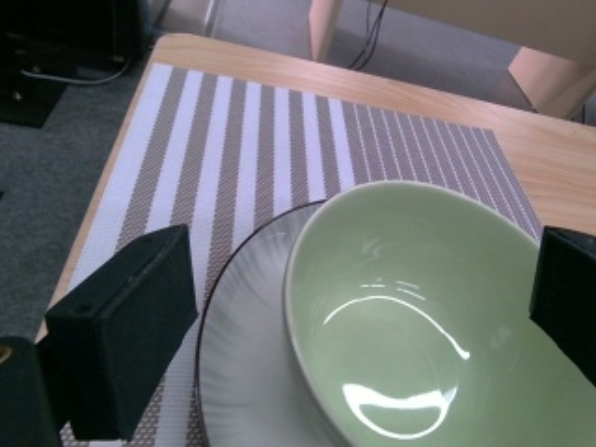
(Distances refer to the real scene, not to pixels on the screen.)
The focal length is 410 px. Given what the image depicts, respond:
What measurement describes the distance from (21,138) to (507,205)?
117.0cm

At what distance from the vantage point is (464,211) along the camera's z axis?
17.7 centimetres

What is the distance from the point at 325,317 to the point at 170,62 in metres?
0.238

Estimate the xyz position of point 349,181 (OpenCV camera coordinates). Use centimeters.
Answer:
(3.6, -2.9, 27.8)

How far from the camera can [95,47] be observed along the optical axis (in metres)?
1.261

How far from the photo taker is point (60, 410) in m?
0.063

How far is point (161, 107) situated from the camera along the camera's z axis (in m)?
0.283

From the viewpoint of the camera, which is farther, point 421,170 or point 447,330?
point 421,170

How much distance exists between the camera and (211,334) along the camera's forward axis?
161 millimetres

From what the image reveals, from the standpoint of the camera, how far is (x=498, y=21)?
1461 millimetres

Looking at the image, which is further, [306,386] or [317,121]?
[317,121]

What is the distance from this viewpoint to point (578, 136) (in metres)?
0.407

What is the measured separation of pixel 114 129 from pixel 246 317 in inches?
44.67

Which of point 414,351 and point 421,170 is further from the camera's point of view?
point 421,170

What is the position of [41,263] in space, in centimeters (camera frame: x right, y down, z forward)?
(-53.0, 8.3, 87.6)

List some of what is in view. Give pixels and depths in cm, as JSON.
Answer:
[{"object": "bowl", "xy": [418, 308], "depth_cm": 21.2}]

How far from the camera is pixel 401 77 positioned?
181.5 centimetres

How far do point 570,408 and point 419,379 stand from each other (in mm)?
69
